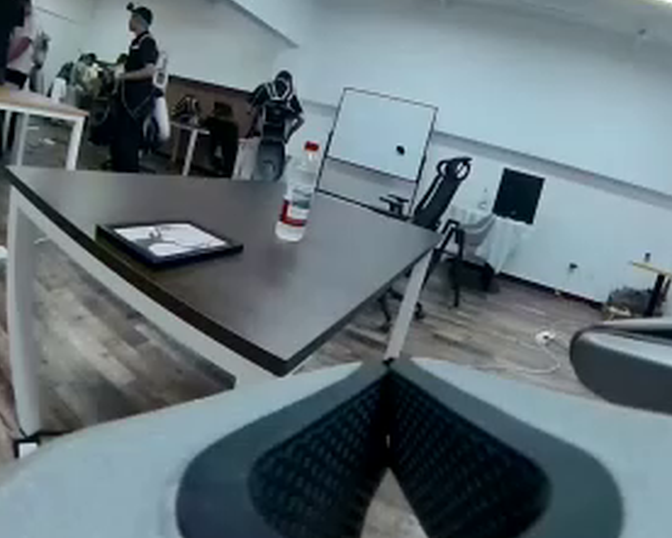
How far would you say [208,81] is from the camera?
466.9cm

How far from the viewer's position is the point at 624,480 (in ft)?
0.165

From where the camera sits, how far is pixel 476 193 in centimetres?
385.7

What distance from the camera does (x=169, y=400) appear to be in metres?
1.316

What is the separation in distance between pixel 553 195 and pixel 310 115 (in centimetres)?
311.4

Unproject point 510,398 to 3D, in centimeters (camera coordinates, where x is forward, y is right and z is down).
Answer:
(8.6, 4.2, 3.4)

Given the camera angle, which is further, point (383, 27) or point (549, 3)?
point (383, 27)

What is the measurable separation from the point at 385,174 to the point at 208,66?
3.022 meters

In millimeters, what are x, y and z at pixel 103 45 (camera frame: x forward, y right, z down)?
(4684, -3796, -3258)

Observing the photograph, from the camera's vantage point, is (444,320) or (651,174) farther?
(651,174)

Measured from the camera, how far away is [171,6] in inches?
181.93

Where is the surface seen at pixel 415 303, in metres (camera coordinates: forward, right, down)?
(1.572, 0.333, 0.152)

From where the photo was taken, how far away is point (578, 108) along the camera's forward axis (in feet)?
10.487

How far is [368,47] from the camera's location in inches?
154.17

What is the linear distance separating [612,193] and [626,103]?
104.0cm

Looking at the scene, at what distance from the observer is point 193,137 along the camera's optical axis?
15.053 ft

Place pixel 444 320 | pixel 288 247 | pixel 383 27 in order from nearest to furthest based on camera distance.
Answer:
pixel 288 247 < pixel 444 320 < pixel 383 27

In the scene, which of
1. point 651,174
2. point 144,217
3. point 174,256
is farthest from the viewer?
point 651,174

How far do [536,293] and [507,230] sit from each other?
118.1cm

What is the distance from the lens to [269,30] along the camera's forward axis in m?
3.753

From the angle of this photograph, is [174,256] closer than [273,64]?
Yes

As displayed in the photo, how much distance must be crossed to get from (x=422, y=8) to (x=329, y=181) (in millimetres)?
2439

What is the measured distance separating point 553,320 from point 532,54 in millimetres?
2877
